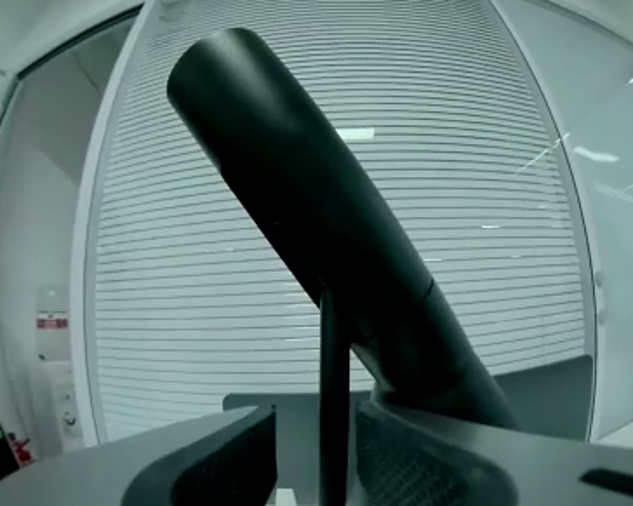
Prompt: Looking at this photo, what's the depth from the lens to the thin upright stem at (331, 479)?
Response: Approximately 8.4 centimeters

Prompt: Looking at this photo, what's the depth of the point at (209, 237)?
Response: Approximately 51.3 centimeters

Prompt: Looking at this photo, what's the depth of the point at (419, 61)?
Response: Approximately 58.4 centimeters

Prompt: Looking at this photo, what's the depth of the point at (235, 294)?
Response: Approximately 48.9 centimeters

